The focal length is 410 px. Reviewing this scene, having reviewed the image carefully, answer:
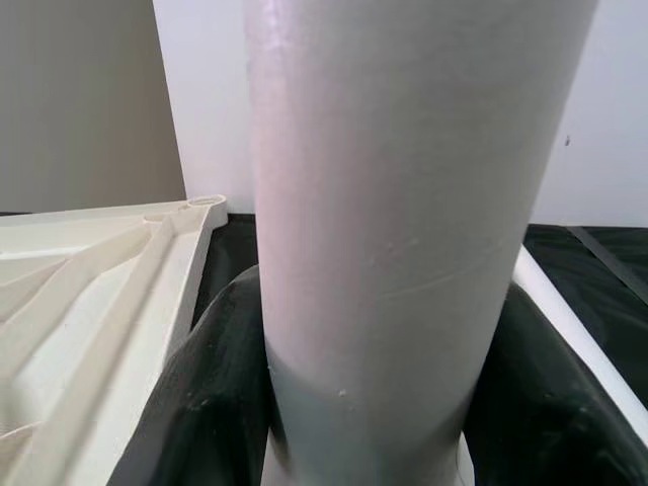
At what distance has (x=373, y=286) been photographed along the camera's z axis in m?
0.05

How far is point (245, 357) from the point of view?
5.9 cm

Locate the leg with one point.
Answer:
[406,203]

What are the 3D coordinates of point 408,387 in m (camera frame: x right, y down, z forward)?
(0.012, 0.020, 0.056)

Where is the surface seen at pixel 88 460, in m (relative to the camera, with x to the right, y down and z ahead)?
(-0.122, 0.116, 0.215)

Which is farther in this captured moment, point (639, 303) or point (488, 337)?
point (639, 303)

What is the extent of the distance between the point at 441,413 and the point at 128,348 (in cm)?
30.4

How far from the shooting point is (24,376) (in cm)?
28.7

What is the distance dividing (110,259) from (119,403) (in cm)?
26.3

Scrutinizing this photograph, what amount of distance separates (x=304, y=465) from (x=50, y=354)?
322mm

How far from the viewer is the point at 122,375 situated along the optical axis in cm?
27.8

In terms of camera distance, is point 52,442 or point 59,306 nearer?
point 52,442

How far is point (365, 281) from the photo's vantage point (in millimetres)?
52

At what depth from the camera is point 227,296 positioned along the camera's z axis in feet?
0.23

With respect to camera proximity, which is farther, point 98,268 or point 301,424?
point 98,268

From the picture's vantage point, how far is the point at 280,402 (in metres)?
0.06

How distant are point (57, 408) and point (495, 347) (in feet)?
0.91

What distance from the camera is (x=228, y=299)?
0.07 metres
